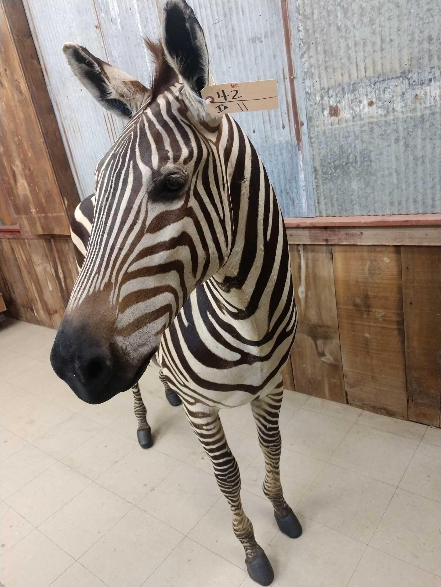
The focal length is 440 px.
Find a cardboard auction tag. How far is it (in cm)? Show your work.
Location: (240, 97)
Opposite edges: (204, 99), (277, 94)
Size in the image = √((277 − 204)² + (99 − 94)²) = 73 px
Physical size ≈ 11.5 cm
Distance from the camera = focal length × physical size ÷ size in the image = 440 × 11.5 ÷ 73 = 69.3 cm
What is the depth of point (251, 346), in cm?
89.2
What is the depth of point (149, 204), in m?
0.647
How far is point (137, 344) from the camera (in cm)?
64.4
